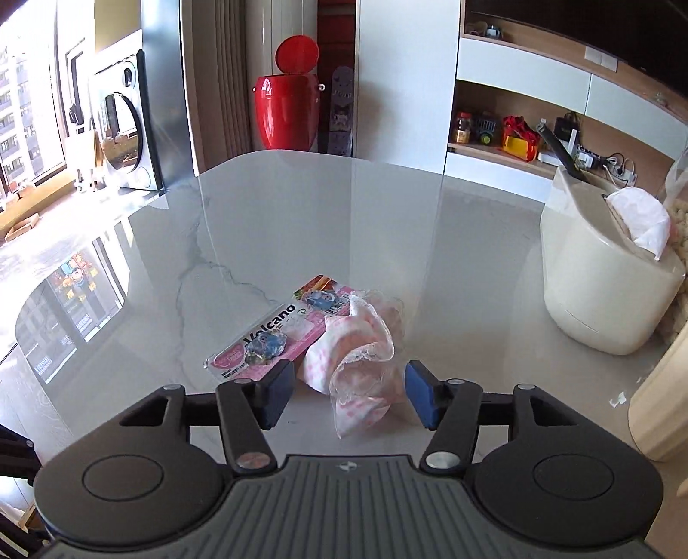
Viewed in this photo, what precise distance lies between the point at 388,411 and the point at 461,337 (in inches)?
3.09

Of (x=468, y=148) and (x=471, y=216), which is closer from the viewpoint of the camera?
(x=471, y=216)

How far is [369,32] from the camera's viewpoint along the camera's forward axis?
3.251 ft

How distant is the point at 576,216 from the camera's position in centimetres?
19.8

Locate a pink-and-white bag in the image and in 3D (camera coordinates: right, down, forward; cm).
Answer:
(357, 357), at (0.3, 2.9, 14.4)

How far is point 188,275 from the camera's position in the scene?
25.7cm

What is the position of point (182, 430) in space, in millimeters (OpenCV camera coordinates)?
(-41, 34, 65)

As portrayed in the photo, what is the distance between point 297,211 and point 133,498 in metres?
0.337

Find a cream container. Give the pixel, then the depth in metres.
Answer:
[601,279], 0.184 metres

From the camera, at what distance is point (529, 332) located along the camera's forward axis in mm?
214

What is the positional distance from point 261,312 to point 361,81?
4.292 feet

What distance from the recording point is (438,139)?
3.896 ft

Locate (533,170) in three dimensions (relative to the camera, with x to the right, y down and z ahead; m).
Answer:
(0.726, -0.480, 1.056)

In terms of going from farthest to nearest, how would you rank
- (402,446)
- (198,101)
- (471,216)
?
1. (198,101)
2. (471,216)
3. (402,446)

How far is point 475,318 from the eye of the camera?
0.736ft

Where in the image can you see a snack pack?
[275,336]

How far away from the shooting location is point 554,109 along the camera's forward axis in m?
1.049

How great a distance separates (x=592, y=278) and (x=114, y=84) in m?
1.960

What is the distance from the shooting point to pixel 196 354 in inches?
7.62

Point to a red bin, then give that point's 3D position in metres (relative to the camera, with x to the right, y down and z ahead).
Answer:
[285, 108], at (-0.231, -0.659, 1.002)

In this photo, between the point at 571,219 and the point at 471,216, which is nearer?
the point at 571,219
